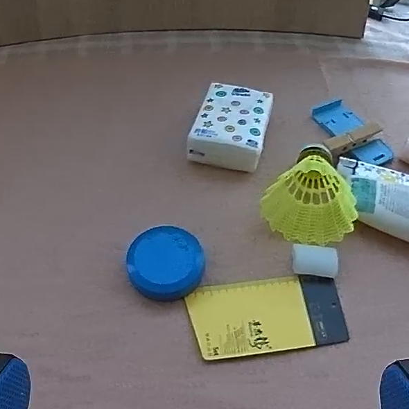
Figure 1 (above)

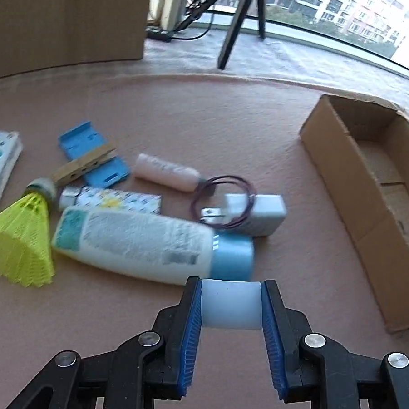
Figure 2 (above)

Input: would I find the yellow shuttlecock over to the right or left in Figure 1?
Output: right
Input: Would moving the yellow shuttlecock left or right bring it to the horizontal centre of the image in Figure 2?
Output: right
